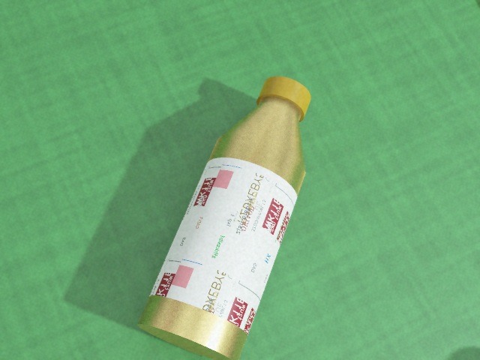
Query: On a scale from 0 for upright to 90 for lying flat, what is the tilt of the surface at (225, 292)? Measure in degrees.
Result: 74°
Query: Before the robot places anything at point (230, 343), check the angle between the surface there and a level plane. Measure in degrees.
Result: 45°
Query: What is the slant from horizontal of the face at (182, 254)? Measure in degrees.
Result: 44°
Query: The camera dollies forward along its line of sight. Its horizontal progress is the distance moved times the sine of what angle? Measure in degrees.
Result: 22°
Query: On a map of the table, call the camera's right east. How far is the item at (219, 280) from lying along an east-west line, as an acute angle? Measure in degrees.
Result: 69°
